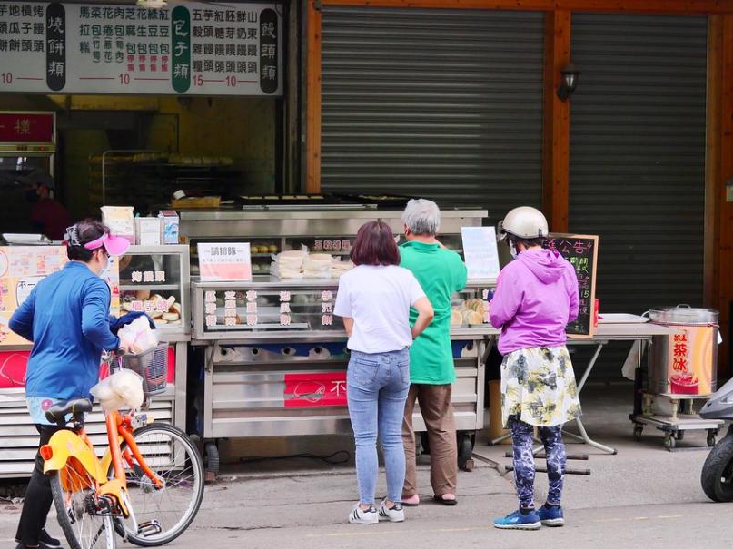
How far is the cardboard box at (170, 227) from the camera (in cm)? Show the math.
Edges: (168, 209), (172, 244)
Actual size: about 22.0 cm
Apparent size = sqrt((172 - 168)^2 + (244 - 209)^2) = 35 px
Focal length: about 2140 px
Distance = focal length * actual size / apparent size = 2140 * 22.0 / 35 = 1345.1 cm
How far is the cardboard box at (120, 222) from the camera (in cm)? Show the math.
Edges: (132, 206), (132, 243)
Actual size: about 23.1 cm
Apparent size = 243 - 206 = 37 px
Distance = focal length * actual size / apparent size = 2140 * 23.1 / 37 = 1336.1 cm
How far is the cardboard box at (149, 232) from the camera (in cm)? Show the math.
Edges: (148, 216), (148, 245)
Actual size: about 18.3 cm
Apparent size = 245 - 216 = 29 px
Distance = focal length * actual size / apparent size = 2140 * 18.3 / 29 = 1350.4 cm
